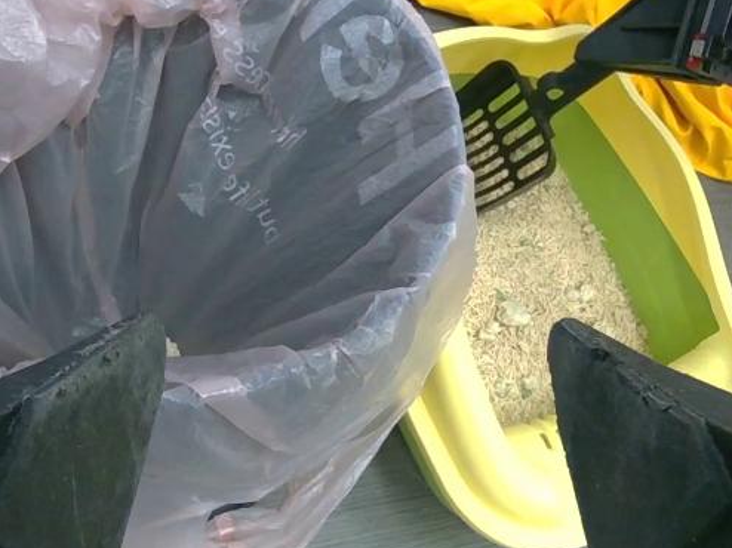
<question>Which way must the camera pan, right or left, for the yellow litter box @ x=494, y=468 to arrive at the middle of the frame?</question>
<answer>right</answer>
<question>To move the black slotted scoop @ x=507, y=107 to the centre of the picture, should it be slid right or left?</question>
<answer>left</answer>
